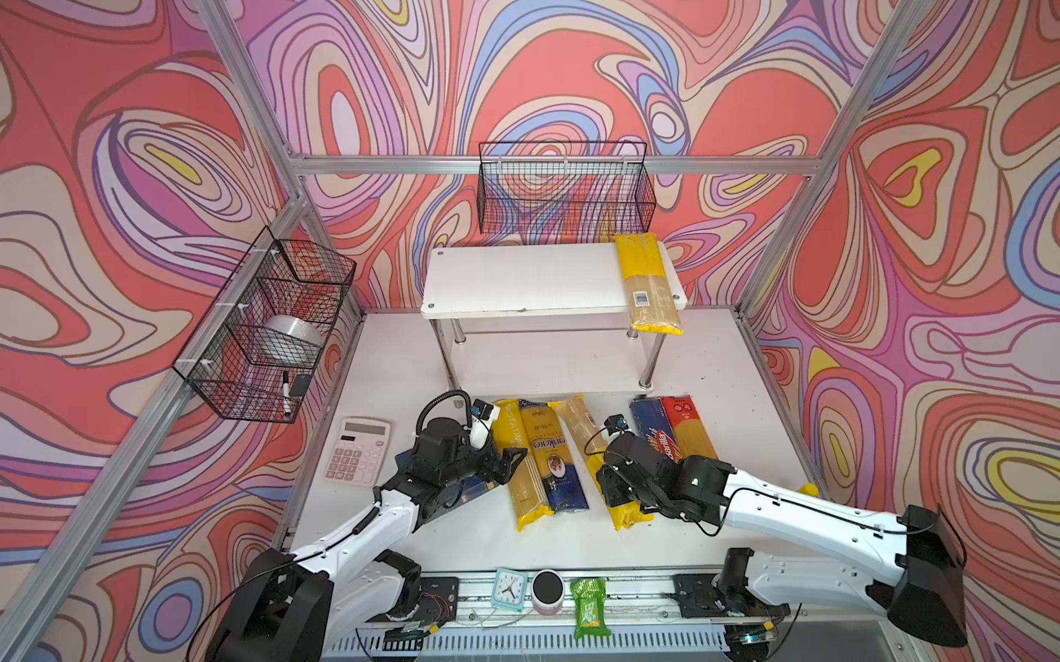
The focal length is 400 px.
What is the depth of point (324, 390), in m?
1.087
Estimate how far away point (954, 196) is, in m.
0.649
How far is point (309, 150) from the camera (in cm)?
90.2
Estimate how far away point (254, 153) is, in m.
0.823
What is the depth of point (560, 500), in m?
0.847
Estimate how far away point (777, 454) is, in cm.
93.5
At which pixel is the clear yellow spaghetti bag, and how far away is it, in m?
(651, 302), 0.727 m
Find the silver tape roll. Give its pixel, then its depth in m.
(290, 324), 0.754 m
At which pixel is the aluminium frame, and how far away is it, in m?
(311, 165), 0.906 m
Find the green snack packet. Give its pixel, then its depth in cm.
(590, 593), 74.4 cm
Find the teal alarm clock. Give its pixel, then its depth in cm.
(509, 587), 74.2 cm
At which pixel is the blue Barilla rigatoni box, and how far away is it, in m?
(476, 484), 0.821 m
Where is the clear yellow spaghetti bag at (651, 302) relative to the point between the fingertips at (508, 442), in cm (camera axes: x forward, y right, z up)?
-12.0, 26.4, 27.9
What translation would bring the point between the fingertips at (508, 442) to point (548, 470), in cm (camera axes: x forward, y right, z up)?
3.6, 8.5, -7.0
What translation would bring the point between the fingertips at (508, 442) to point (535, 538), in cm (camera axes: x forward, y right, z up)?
-2.5, 5.5, -19.1
